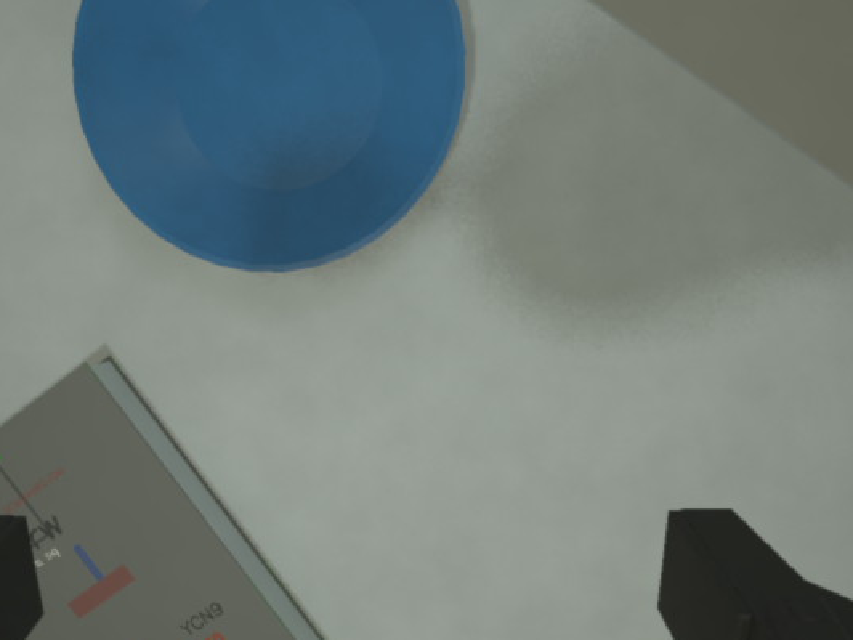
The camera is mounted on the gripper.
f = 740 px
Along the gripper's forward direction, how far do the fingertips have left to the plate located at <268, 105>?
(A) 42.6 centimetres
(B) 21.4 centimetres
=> (B) 21.4 centimetres
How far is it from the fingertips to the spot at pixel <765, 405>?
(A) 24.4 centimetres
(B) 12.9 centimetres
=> (A) 24.4 centimetres
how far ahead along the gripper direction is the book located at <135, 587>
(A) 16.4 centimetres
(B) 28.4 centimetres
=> (A) 16.4 centimetres
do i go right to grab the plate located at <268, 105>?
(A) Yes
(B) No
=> (B) No
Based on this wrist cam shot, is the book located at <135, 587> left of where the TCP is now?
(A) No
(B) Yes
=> (B) Yes
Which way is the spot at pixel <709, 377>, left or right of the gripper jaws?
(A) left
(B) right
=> (B) right
